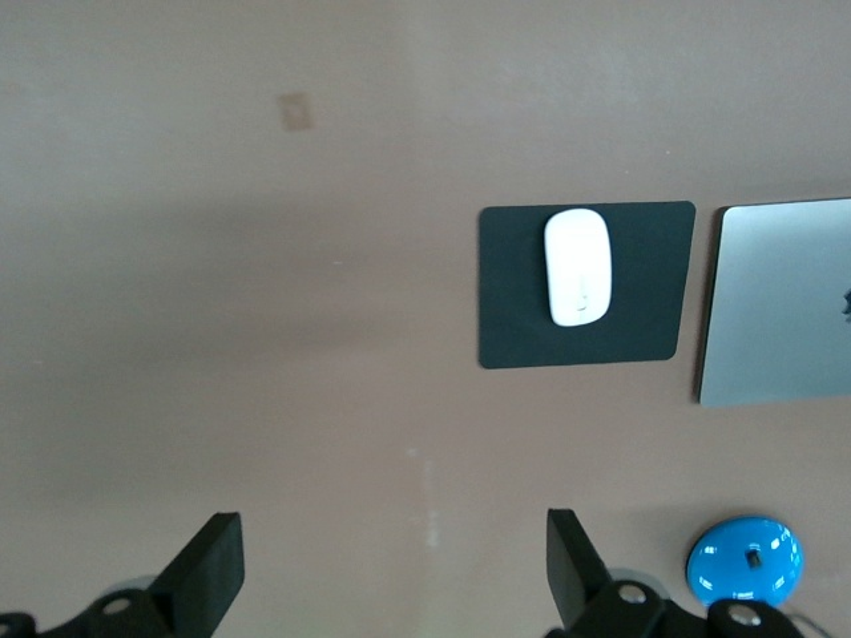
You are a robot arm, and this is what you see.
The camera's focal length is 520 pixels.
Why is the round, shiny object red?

It's blue, not red.

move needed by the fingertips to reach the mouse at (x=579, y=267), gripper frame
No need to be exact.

right 15 centimetres; up 9 centimetres; forward 33 centimetres

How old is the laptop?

The photo can't show how old the laptop is.

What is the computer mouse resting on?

The mouse is on a dark mouse pad.

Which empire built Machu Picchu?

The Inca Empire.

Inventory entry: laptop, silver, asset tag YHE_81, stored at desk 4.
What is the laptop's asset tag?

The laptop's asset tag is YHE_81.

